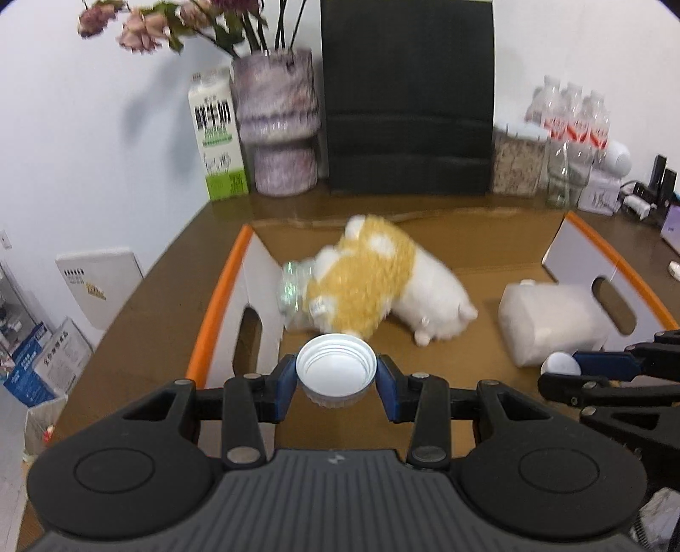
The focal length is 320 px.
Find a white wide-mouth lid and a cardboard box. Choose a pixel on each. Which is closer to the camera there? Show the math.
White wide-mouth lid: at (336, 365), depth ≈ 14.0 cm
Cardboard box: at (489, 246), depth ≈ 29.6 cm
Depths: 14.0 < 29.6
Closer to the camera: white wide-mouth lid
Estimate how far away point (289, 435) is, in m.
0.192
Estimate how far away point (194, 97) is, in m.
0.416
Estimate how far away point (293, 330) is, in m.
0.260
